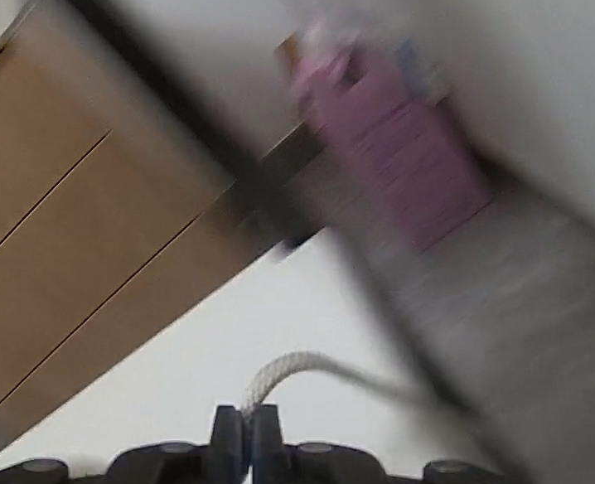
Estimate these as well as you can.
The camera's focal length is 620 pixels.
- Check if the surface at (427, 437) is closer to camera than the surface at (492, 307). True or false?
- true
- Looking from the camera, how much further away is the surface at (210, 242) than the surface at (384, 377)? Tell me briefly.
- Estimated 50.2 centimetres.
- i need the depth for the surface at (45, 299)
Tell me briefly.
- Roughly 68.8 centimetres.
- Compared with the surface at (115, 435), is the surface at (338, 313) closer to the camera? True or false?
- true
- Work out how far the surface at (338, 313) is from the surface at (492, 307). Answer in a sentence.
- They're about 52.7 centimetres apart.
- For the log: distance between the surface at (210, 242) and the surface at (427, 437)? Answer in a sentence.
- It's about 55.5 centimetres.
